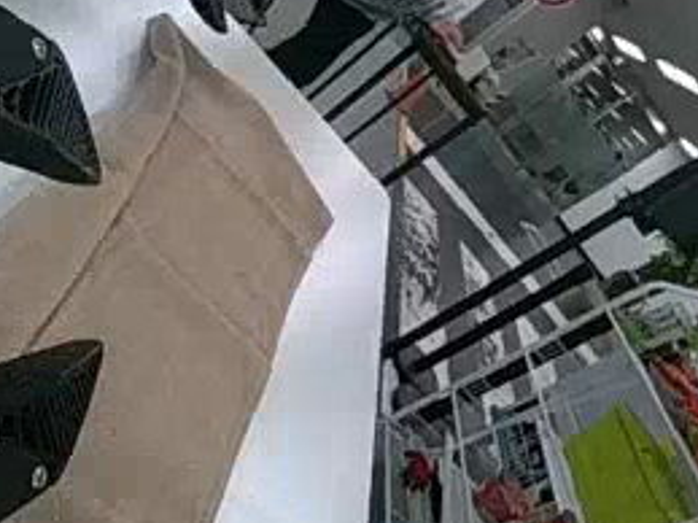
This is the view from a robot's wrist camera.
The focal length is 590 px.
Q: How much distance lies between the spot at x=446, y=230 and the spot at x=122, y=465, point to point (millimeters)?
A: about 4534 mm
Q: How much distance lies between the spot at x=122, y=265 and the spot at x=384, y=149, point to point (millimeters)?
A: about 4195 mm
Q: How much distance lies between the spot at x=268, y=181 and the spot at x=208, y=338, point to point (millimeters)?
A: about 282 mm
